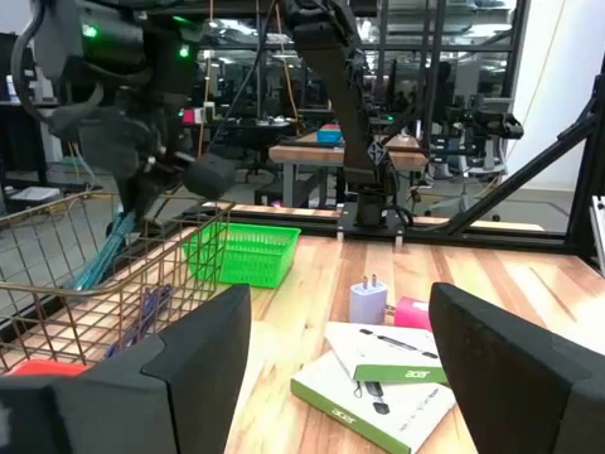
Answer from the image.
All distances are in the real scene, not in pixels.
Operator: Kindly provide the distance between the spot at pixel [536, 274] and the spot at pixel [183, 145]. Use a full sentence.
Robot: The segment joining the spot at pixel [536, 274] and the spot at pixel [183, 145] has a length of 0.553 m.
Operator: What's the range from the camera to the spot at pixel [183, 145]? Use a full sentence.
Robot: The distance between the lens and the spot at pixel [183, 145] is 0.415 m.
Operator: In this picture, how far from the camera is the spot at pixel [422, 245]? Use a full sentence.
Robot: The spot at pixel [422, 245] sits 0.743 m from the camera.
